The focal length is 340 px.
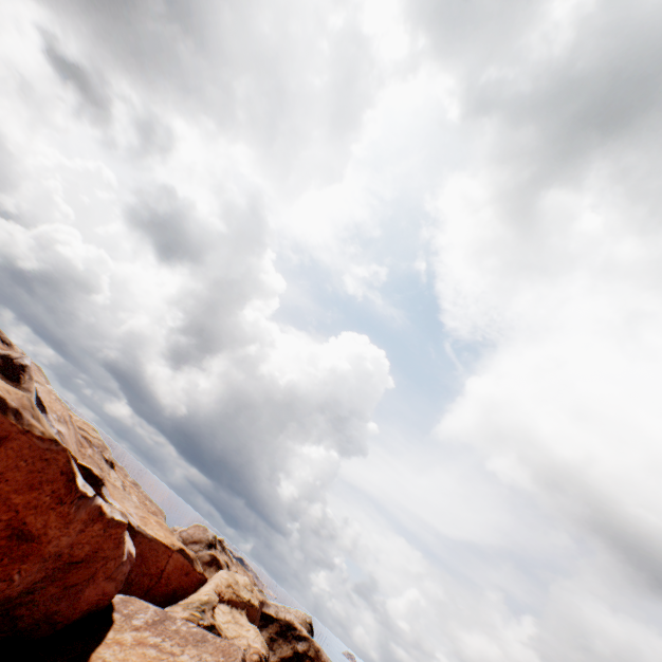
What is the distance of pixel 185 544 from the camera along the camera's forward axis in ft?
161

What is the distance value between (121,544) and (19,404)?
42.5 ft

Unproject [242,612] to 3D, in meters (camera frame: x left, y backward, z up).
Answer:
(9.36, -35.46, -29.79)

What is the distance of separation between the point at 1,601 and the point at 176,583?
22514 mm

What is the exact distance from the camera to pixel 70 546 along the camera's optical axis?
15.1 metres

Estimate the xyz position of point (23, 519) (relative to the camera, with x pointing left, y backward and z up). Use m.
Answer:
(10.98, -11.99, -6.76)

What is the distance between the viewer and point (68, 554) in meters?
15.6

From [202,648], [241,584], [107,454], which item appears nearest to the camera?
[202,648]

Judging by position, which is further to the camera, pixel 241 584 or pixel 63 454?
pixel 241 584

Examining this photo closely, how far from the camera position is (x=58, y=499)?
12.8 metres

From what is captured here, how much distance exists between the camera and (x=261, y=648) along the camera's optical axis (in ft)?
101

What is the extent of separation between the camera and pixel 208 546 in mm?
49500

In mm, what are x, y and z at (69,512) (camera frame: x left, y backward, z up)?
(10563, -13542, -7328)

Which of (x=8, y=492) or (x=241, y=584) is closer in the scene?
(x=8, y=492)

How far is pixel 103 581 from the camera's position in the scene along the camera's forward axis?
19214mm

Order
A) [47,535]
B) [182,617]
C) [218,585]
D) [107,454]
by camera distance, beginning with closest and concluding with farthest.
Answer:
[47,535]
[182,617]
[218,585]
[107,454]

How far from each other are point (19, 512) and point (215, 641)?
16.2 metres

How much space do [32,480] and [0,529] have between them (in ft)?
6.75

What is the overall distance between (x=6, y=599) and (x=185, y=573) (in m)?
22.8

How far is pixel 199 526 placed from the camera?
52.7 metres

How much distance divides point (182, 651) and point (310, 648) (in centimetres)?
2872

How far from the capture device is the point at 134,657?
705 inches

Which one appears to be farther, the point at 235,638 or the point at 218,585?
the point at 218,585
